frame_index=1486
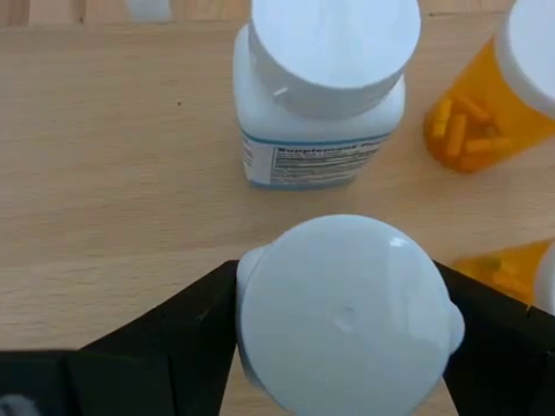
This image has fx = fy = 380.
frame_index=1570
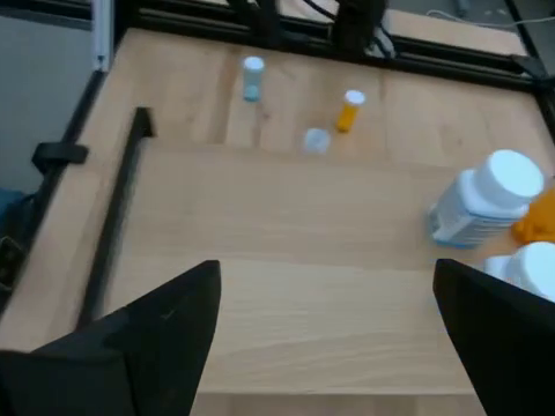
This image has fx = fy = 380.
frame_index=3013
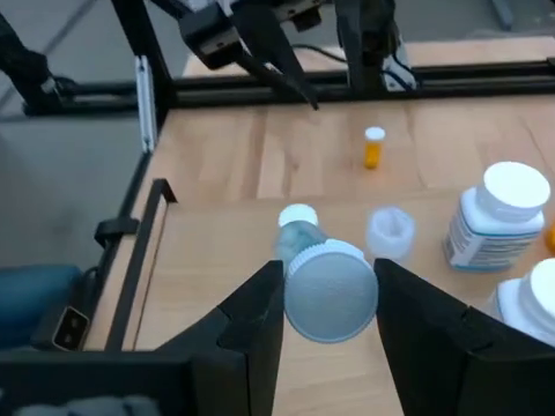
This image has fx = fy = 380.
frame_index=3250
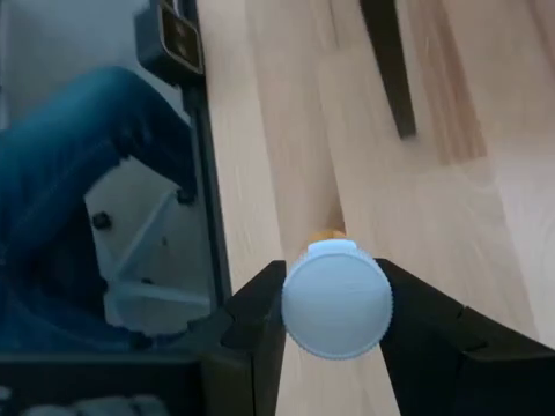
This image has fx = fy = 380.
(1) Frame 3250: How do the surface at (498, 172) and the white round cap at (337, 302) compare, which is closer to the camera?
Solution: It looks like the white round cap at (337, 302) is nearer.
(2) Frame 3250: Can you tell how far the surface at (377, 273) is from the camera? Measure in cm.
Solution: It's about 8.2 centimeters away.
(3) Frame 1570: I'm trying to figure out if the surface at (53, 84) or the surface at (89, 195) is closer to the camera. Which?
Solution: the surface at (89, 195)
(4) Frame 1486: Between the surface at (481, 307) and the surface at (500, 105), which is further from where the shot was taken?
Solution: That would be the surface at (500, 105).
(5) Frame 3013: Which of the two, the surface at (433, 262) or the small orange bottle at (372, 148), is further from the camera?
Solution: The small orange bottle at (372, 148) lies farther out.
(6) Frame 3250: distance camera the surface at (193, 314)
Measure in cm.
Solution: Its depth is about 110.9 centimeters.
